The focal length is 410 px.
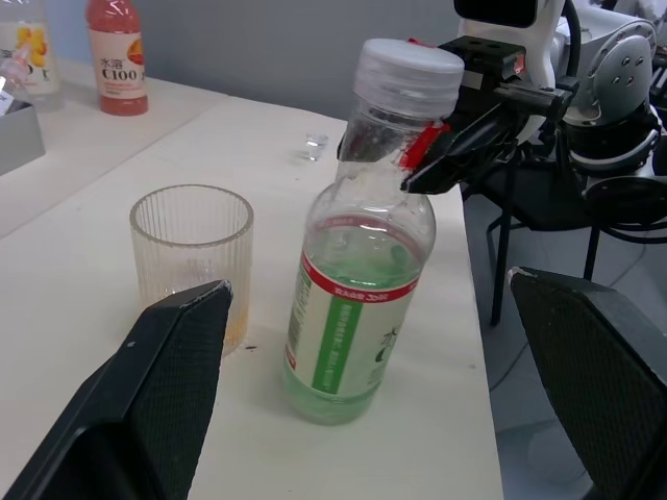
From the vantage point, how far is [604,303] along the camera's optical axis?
72mm

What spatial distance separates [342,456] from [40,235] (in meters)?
0.302

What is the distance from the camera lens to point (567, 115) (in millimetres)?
298

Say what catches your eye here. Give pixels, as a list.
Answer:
- ribbed glass [193, 255]

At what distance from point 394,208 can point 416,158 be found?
22mm

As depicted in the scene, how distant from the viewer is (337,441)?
23.4 centimetres

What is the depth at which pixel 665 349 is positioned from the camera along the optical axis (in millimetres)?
62

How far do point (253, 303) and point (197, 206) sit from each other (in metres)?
0.089

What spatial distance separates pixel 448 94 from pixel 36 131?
45.7 cm

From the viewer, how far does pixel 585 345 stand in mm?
72

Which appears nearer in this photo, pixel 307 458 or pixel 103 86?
pixel 307 458

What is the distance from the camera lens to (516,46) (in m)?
0.194

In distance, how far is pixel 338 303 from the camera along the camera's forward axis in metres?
0.189

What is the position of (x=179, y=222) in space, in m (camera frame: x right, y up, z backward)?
(-0.097, 0.018, -0.262)

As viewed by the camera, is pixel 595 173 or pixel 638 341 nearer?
pixel 638 341

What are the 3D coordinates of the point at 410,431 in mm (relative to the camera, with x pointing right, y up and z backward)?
(47, -109, -246)

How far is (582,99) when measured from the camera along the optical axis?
27.7 cm

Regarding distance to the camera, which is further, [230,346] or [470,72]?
[230,346]
